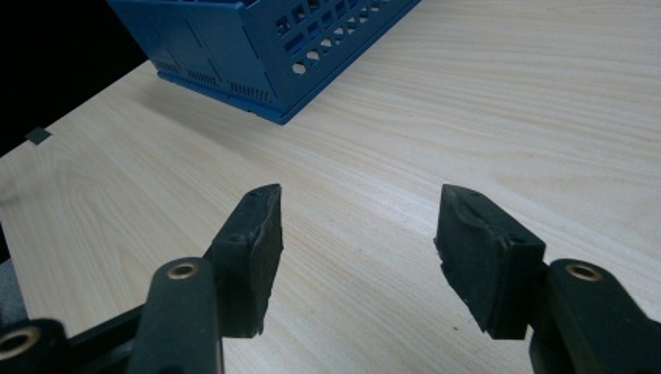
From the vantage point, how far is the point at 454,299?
15.6 centimetres

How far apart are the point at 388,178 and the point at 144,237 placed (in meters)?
0.177

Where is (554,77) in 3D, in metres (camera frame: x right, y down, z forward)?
(0.154, -0.075, 0.230)

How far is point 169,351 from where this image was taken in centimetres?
4.9

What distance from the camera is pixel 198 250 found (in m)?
0.219

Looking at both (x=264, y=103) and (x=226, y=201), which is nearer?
(x=226, y=201)

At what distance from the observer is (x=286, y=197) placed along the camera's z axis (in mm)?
228

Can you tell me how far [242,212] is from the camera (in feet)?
0.273

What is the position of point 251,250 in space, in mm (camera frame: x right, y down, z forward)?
(-16, 13, 71)

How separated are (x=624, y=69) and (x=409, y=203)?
0.552 ft

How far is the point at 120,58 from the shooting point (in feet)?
1.804

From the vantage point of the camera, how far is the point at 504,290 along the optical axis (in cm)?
7.1

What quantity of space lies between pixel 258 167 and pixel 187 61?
0.528 feet

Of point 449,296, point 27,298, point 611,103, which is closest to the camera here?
point 449,296

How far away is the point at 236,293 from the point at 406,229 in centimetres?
13.0

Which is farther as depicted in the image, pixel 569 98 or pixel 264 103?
pixel 264 103

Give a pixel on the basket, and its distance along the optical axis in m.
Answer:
(265,47), 0.246 m

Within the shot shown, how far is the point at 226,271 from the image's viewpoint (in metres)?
0.071
